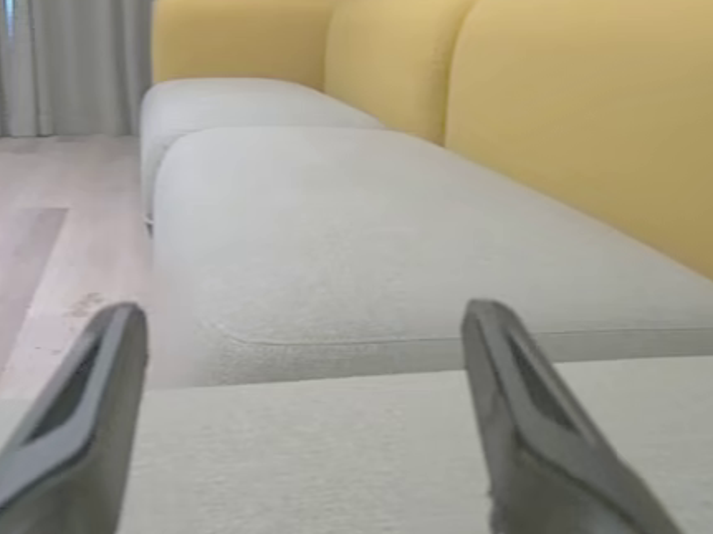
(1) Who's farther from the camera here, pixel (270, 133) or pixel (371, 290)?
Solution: Pixel (270, 133) is farther.
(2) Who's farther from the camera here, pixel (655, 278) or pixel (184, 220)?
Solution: Pixel (184, 220) is farther.
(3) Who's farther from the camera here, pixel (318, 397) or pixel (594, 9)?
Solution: Pixel (594, 9) is farther.
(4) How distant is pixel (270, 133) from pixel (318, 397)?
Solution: Around 105.5 centimeters, point to point.
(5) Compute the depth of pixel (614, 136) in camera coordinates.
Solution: 112.1 centimeters.
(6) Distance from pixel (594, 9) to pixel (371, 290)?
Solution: They're about 71.6 centimeters apart.
